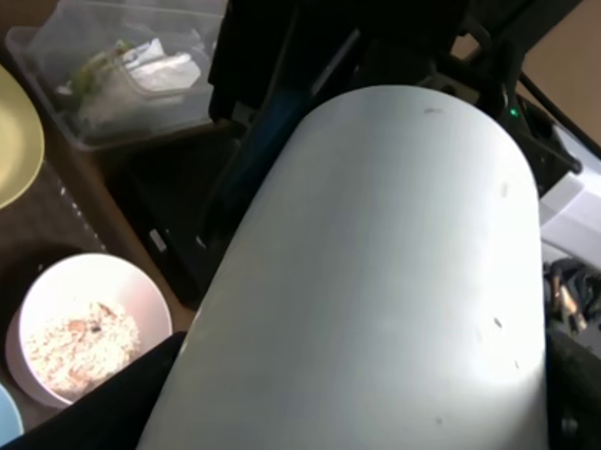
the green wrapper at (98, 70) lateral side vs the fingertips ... Left
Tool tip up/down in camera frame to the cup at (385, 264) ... Up
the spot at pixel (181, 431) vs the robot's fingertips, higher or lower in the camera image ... Lower
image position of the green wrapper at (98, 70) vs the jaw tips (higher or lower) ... Higher
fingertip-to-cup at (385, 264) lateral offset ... Right 0.5 centimeters
